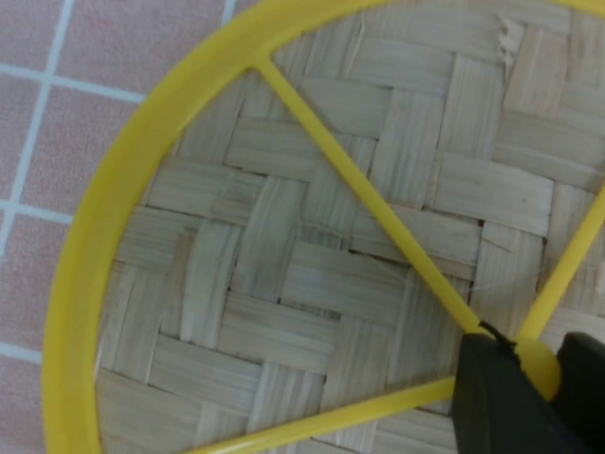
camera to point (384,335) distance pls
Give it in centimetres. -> The depth is 13 centimetres.
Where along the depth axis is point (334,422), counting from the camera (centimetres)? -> Estimated at 13 centimetres.
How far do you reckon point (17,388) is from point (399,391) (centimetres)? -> That's roughly 11 centimetres.
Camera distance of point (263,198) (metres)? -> It's about 0.14 metres away.
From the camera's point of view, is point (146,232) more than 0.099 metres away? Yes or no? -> yes
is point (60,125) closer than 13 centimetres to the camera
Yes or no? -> no
